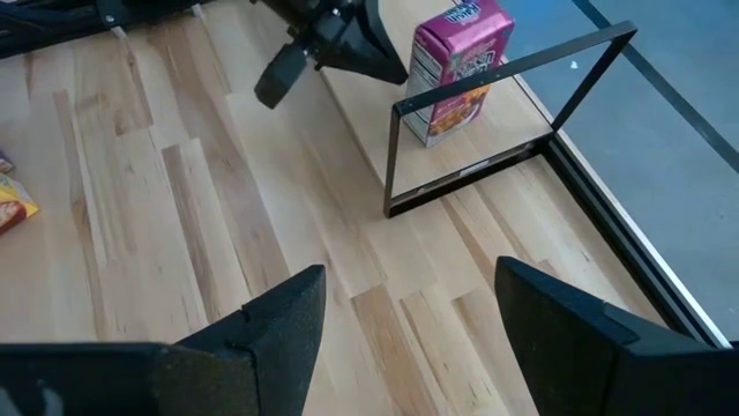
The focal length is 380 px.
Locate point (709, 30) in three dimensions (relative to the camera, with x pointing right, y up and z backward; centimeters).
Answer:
(156.3, 83.7, -175.1)

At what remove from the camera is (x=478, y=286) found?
0.379m

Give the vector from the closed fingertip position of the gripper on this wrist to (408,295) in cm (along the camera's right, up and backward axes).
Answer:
(2.1, -6.8, -26.5)

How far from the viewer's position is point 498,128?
0.399 metres

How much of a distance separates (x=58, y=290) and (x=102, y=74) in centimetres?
27.9

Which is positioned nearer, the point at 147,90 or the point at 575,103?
the point at 575,103

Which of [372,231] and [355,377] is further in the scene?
[372,231]

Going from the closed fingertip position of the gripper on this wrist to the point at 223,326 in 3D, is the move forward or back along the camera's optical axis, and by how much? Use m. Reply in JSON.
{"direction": "back", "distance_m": 0.042}

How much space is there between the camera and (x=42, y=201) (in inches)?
15.94

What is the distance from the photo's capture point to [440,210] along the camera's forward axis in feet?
1.350

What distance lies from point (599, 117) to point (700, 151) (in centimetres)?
39.9

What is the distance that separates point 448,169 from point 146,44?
44.1cm

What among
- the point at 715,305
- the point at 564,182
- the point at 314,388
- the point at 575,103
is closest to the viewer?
the point at 314,388

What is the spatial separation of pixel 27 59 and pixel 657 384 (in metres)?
0.692

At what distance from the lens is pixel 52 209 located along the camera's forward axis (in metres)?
0.401

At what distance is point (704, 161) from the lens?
145.1 centimetres

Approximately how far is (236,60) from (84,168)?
22.0 cm

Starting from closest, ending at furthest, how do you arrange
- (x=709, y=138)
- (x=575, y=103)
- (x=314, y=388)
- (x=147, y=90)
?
(x=314, y=388)
(x=575, y=103)
(x=147, y=90)
(x=709, y=138)

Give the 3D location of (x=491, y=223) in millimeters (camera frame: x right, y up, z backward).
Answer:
(124, -16, -406)

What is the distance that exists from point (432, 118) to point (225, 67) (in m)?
0.302

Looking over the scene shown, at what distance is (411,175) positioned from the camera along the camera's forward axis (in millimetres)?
376

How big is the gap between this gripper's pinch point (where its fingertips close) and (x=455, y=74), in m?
0.231

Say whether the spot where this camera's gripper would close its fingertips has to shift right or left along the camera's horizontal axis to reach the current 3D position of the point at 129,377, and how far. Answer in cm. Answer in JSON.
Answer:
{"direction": "left", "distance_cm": 3.4}

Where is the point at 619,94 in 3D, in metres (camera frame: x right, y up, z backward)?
(1.031, 0.486, -1.580)

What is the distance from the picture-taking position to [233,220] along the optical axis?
402mm

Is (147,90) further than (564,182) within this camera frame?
Yes

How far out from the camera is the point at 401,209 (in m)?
0.409
